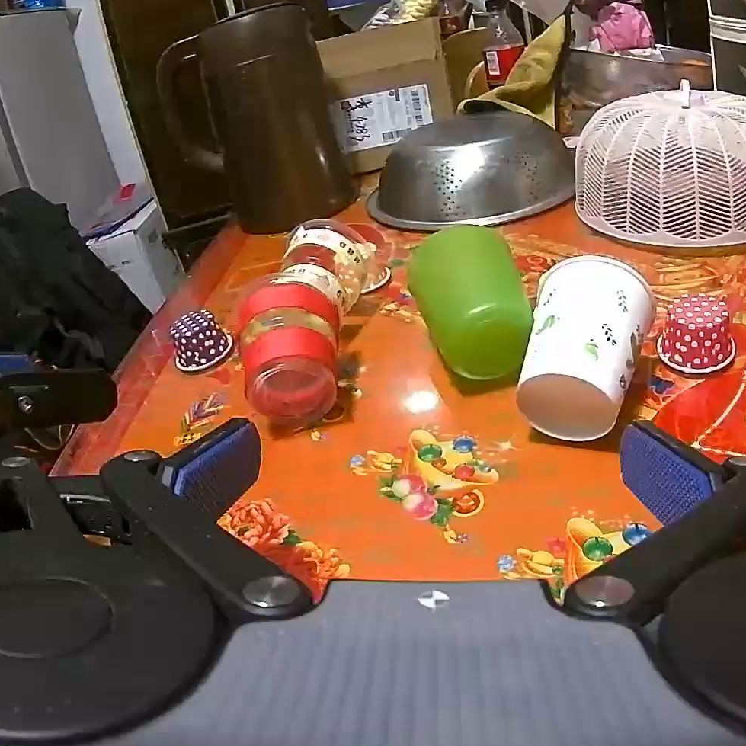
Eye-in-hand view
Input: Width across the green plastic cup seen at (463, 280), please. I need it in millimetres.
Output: around 62 millimetres
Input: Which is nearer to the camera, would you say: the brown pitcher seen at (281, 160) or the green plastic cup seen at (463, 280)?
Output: the green plastic cup
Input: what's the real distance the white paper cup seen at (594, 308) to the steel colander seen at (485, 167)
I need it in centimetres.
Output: around 31.4 centimetres
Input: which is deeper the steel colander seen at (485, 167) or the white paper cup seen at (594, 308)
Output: the steel colander
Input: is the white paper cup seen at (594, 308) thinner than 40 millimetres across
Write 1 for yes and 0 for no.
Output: 0
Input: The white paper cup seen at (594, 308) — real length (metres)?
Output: around 0.099 metres
